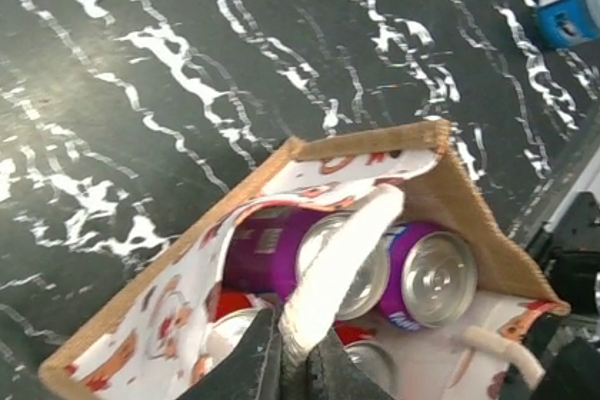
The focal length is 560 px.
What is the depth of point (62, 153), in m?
0.317
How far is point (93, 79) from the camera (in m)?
0.324
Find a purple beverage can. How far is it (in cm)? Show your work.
Location: (432, 287)
Edge pixels: (424, 327), (434, 225)
Span in pixels = √((434 − 424)² + (327 − 225)²) = 102 px
True span ≈ 5.5 cm
Depth = focal length × true span ÷ span in pixels = 560 × 5.5 ÷ 102 = 30.2 cm
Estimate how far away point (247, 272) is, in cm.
29.7
